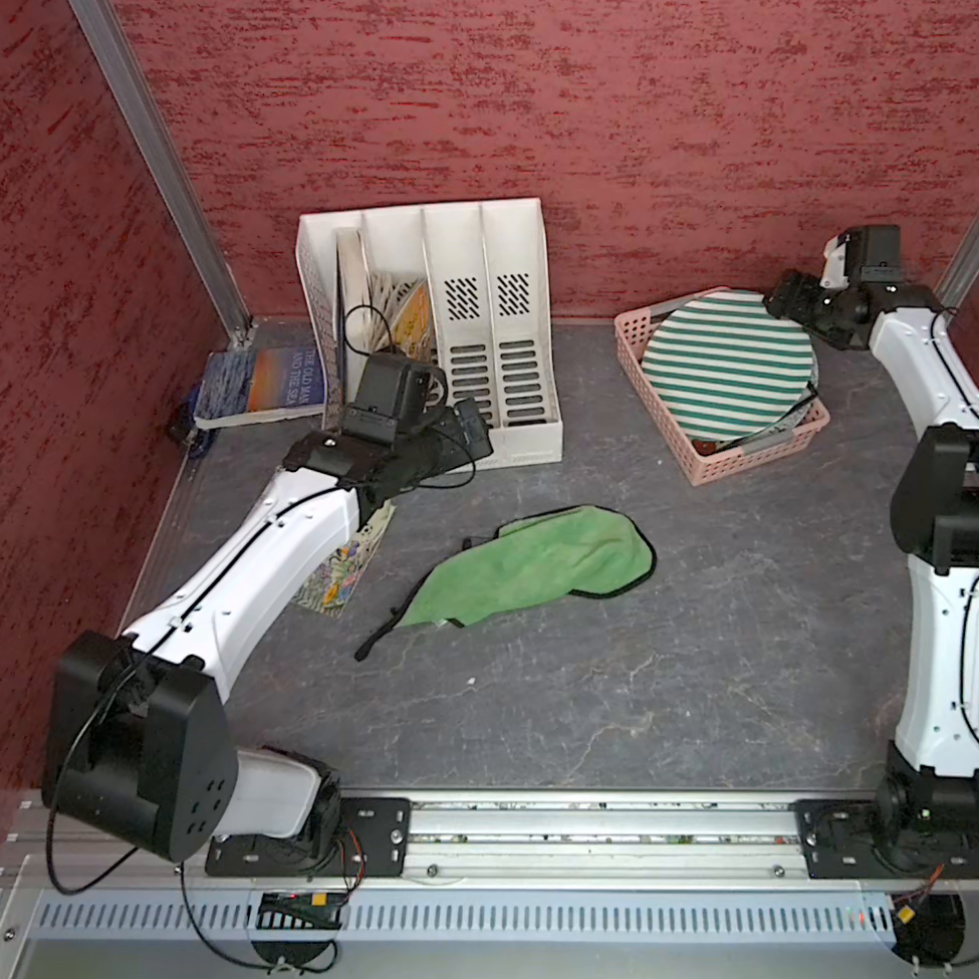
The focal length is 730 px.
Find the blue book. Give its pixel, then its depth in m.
(227, 376), 1.134 m
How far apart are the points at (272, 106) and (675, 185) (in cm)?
56.3
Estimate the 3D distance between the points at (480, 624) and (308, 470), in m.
0.407
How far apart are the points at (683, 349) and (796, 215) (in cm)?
26.5
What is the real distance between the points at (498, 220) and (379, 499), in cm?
54.0
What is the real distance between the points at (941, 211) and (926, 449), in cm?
61.9
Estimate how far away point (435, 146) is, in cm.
101.0
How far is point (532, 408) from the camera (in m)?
1.116
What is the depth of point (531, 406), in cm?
111.8
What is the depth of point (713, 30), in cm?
88.6
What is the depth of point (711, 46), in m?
0.901
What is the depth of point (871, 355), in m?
0.788
